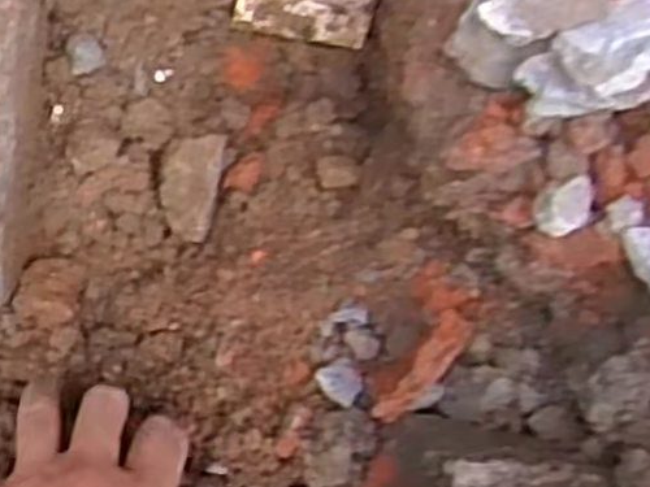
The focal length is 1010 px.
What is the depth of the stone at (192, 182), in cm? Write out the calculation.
Opposite edges: (206, 135), (185, 241)
Actual size ≈ 6.3 cm
Size in the image = √((206 − 185)² + (241 − 135)²) = 108 px
Depth = focal length × actual size ÷ size in the image = 1010 × 6.3 ÷ 108 = 58.9 cm
